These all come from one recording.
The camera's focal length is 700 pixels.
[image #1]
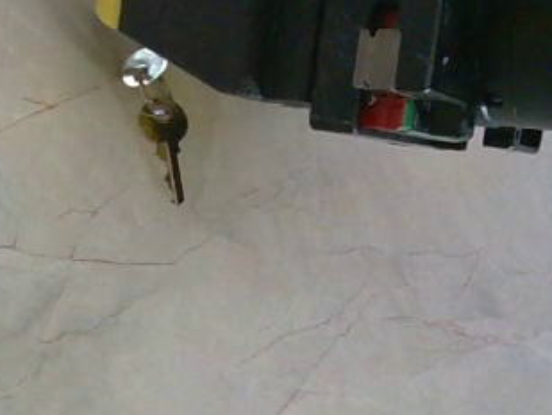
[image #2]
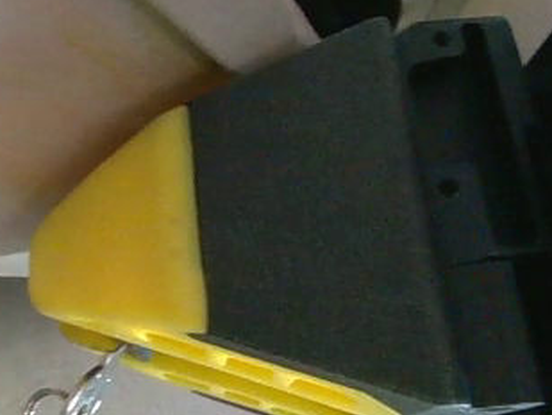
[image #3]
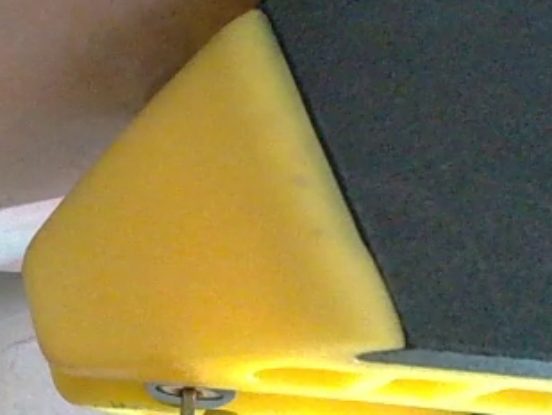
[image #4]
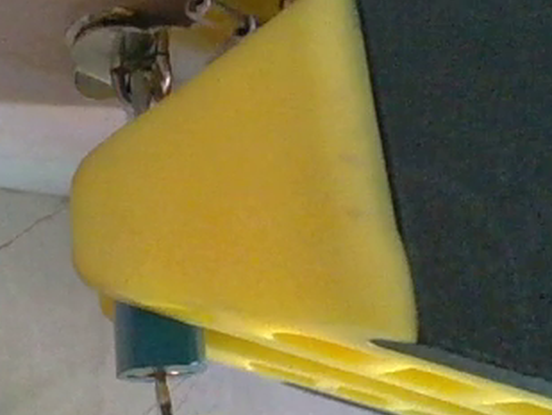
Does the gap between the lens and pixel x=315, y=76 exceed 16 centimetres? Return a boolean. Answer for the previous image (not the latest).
False
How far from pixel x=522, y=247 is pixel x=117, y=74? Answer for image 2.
Looks like 6.5 centimetres.
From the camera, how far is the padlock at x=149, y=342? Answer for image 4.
Maybe 7.8 centimetres.
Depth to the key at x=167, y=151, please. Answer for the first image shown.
The camera is 19.1 centimetres from the key at x=167, y=151.
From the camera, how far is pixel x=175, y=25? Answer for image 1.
Depth: 13.8 centimetres.
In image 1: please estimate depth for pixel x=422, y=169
The camera is 29.0 centimetres from pixel x=422, y=169.
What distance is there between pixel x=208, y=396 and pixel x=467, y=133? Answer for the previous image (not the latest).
4.3 centimetres or so.
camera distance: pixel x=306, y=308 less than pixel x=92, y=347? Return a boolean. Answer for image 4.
True
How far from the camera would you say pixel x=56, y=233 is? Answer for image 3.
The depth is 8.2 centimetres.
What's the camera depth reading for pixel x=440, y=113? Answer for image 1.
It's 12.4 centimetres away.
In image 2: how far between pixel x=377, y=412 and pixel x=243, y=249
Straight line: 3.4 centimetres.
